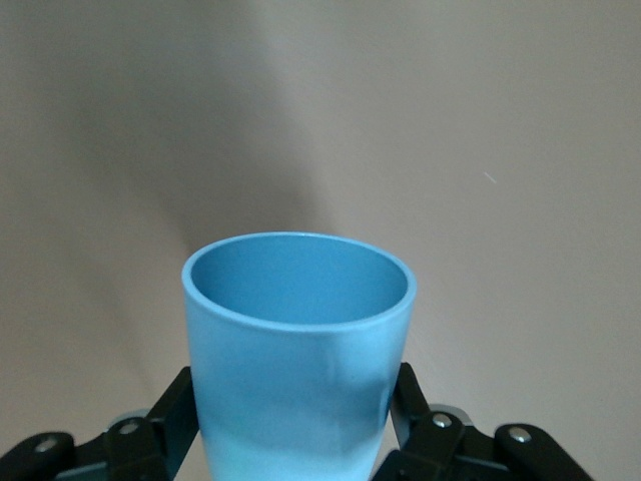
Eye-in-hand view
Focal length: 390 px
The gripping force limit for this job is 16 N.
[request] depth of the cup at column 296, row 347
Use a full sentence.
[reply] The cup at column 296, row 347 sits 0.103 m from the camera.
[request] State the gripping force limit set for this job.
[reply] 16 N
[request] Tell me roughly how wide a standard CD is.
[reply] A standard CD is about 12 centimetres across.
[request] Is the surface at column 126, row 408 set back farther from the camera than the surface at column 318, row 358?
[reply] Yes.
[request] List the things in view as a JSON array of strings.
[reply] ["blue cup", "black gripper fingers", "silver screws", "plain greyish surface"]
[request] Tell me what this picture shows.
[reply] A light blue cup sits between the black jaws of a gripper, in front of a plain greyish surface with a soft shadow on it.
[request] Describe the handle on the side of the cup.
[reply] The cup has no visible handle; its side looks smooth.
